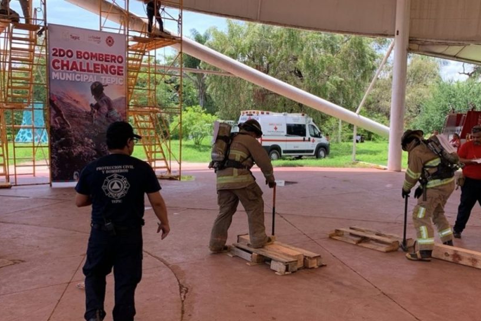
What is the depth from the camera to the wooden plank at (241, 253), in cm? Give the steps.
Opposite edges: (230, 249), (252, 258)
Actual span across the line of sight ~ 30.4 cm
Apparent span = sqrt((252 - 230)**2 + (258 - 249)**2) = 24 px
Focal length ~ 430 px
Depth = focal length * actual span / apparent span = 430 * 30.4 / 24 = 544.7 cm
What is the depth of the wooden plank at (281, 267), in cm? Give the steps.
Opposite edges: (269, 266), (292, 271)
Actual span across the line of sight ~ 27.1 cm
Apparent span = sqrt((292 - 269)**2 + (271 - 266)**2) = 24 px
Depth = focal length * actual span / apparent span = 430 * 27.1 / 24 = 485.5 cm
